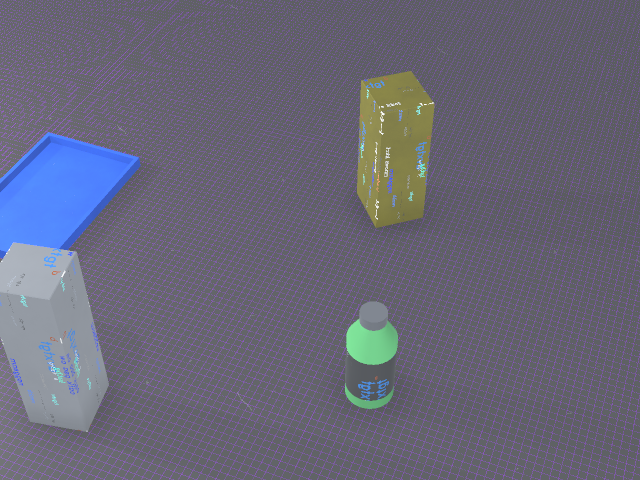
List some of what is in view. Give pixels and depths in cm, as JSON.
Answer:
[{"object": "box", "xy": [394, 147], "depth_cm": 119.8}, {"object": "tray", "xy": [59, 191], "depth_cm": 133.5}]

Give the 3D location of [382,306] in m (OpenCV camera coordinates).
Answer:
(0.066, 0.070, 1.005)

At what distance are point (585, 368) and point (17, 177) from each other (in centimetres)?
81.7

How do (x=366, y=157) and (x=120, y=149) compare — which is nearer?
(x=366, y=157)

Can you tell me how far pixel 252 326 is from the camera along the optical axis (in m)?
1.159

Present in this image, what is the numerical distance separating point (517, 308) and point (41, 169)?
27.50 inches

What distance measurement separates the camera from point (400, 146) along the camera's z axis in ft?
3.937

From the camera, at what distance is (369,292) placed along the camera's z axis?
1.200 meters

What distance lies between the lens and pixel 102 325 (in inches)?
45.66

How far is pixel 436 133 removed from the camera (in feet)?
4.720

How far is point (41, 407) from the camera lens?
1031mm

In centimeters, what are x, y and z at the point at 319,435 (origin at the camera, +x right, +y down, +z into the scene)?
(-0.1, 21.5, 104.5)

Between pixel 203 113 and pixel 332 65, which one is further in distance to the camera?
pixel 332 65

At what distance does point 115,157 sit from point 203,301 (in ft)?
1.031

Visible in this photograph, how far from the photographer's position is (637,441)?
1040mm

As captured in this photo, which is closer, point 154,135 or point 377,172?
point 377,172

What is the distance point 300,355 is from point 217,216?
0.271 metres

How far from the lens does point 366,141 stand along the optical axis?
124.2 centimetres
